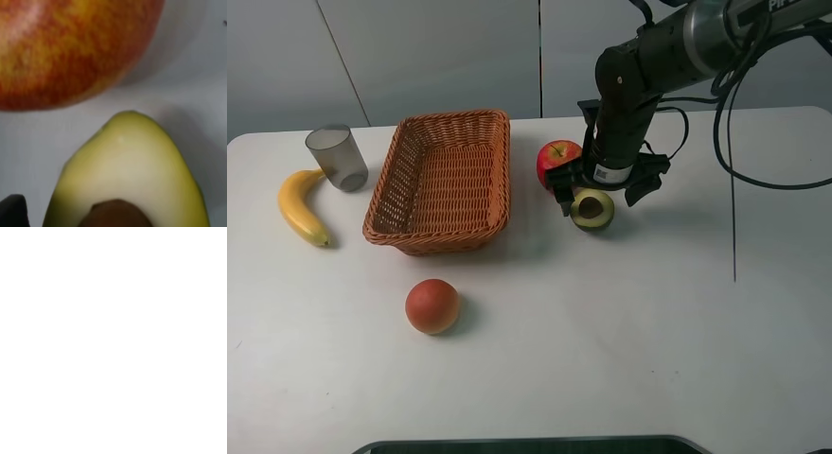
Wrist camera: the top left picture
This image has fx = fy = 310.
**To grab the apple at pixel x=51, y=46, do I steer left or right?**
left

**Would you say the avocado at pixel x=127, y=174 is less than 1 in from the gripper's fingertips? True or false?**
true

